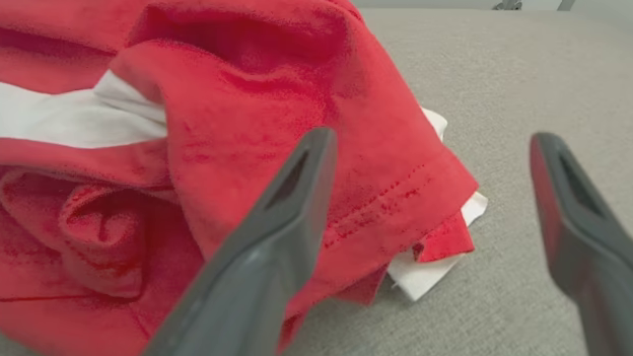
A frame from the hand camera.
estimated depth of pixel (239, 86): 166 mm
proximity winner pixel (356, 57) vs pixel (238, 266): pixel (238, 266)
extra depth of pixel (3, 233) over pixel (83, 164): 29 mm
pixel (186, 62) observed depth: 167 mm
pixel (222, 140) depth: 155 mm
